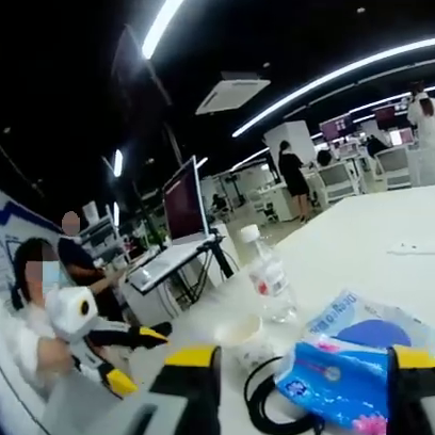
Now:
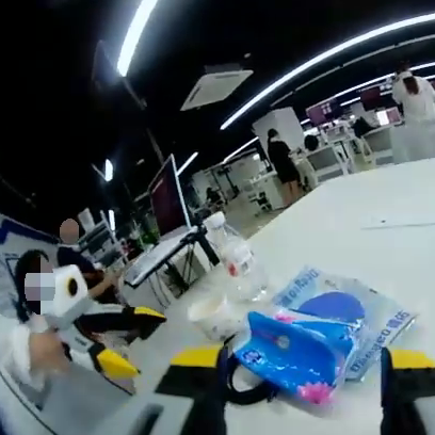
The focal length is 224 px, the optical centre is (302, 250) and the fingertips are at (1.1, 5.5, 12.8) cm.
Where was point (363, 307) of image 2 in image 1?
[408, 337]
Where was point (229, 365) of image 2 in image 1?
[260, 391]
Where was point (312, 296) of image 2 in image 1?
[353, 323]
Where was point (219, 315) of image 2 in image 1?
[253, 341]
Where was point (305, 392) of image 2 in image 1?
[362, 427]
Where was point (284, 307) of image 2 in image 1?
[323, 333]
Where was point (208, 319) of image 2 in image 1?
[241, 346]
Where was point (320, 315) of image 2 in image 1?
[363, 343]
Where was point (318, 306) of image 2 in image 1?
[360, 333]
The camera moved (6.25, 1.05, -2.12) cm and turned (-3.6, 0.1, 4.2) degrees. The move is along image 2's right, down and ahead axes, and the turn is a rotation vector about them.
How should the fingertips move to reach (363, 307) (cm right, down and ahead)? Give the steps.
Match in image 1: (408, 337)
Lens distortion: too large to triangulate
Depth ≈ 26.9 cm
Right of the camera ≈ 7.7 cm
Down from the camera ≈ 7.2 cm
Offset = (right, down, depth) - fingertips = (7.7, 7.2, 26.9) - (1.1, 5.5, 12.8) = (6.6, 1.7, 14.1) cm
Would the fingertips close on that exact spot? no
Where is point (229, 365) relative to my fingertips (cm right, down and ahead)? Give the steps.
Match in image 1: (260, 391)
Lens distortion: too large to triangulate
Depth ≈ 27.5 cm
Right of the camera ≈ -10.2 cm
Down from the camera ≈ 16.2 cm
Offset = (right, down, depth) - fingertips = (-10.2, 16.2, 27.5) - (1.1, 5.5, 12.8) = (-11.3, 10.7, 14.7) cm
Would the fingertips close on that exact spot? no
